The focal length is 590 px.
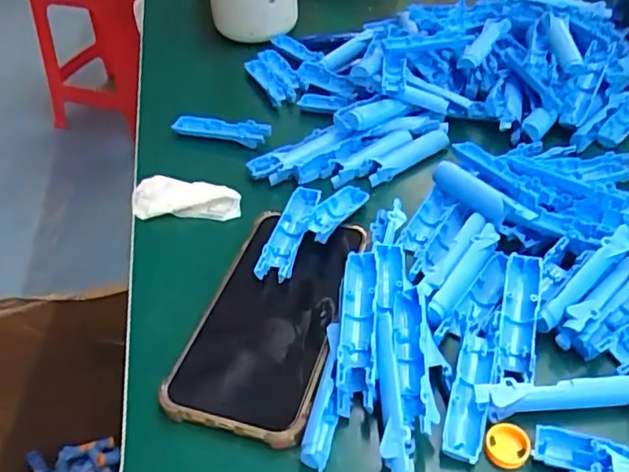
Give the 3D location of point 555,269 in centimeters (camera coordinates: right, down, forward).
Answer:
(13.7, 1.9, 33.1)

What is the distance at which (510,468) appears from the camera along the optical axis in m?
0.26

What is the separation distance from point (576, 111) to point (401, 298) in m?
0.25

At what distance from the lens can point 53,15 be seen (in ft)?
6.81

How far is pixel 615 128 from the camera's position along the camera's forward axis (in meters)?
0.45

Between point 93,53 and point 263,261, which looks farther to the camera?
point 93,53

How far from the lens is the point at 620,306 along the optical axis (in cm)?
30.7

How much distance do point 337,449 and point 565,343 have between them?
0.429 ft

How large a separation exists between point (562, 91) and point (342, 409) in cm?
31.8

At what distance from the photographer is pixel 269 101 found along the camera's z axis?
505mm

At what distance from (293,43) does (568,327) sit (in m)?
0.38

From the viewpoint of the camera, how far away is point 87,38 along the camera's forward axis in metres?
2.00

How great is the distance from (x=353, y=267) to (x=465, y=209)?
0.348 feet

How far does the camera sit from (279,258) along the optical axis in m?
0.35

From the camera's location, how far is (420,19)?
520mm

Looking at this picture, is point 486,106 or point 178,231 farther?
point 486,106

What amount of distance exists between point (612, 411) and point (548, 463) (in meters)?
0.05

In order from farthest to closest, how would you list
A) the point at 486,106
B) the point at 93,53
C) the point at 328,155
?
the point at 93,53
the point at 486,106
the point at 328,155

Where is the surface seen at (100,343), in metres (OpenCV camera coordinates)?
(-0.277, 0.139, 0.760)

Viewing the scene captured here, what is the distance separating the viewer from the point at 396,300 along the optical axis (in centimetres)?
31.0

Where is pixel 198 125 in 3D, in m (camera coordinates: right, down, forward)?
(-0.093, -0.089, 0.472)

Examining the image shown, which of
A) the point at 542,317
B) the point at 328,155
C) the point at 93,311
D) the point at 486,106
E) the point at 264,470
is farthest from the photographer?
the point at 93,311
